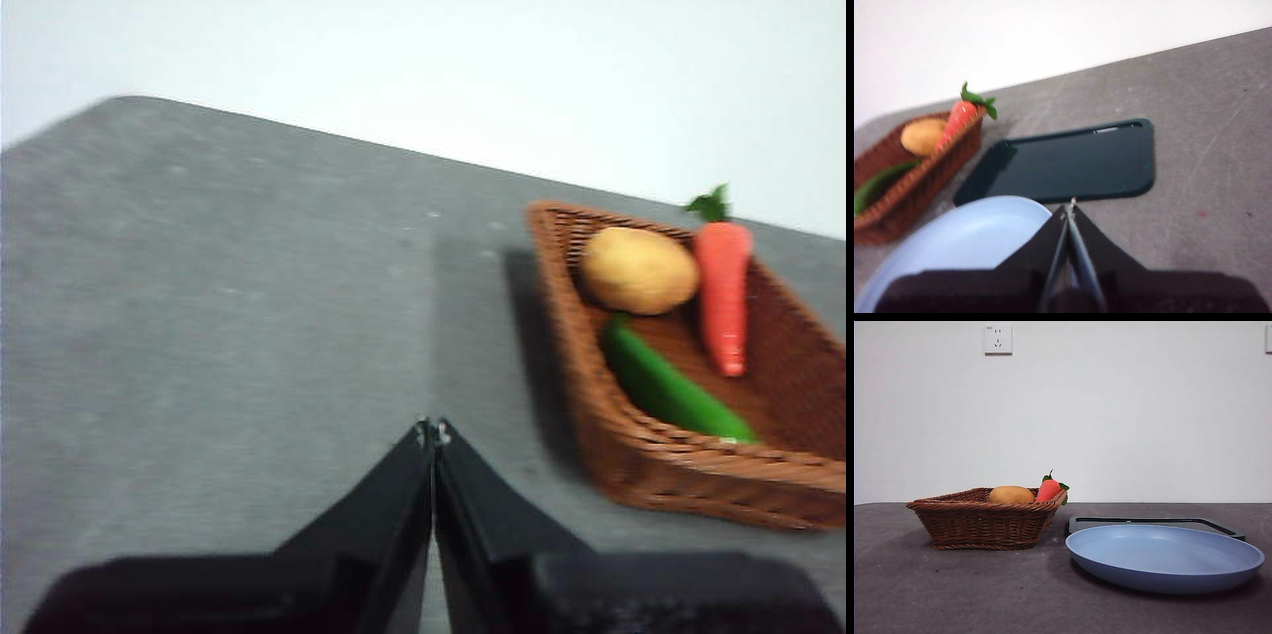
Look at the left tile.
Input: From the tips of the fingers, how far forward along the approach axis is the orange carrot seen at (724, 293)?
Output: Approx. 0.300 m
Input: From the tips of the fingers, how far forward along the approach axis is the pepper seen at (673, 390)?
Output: Approx. 0.181 m
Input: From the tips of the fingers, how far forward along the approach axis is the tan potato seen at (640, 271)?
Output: Approx. 0.290 m
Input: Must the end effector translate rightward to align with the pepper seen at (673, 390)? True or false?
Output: True
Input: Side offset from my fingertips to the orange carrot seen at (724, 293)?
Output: 0.210 m to the right
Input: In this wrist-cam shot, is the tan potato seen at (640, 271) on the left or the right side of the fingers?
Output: Right
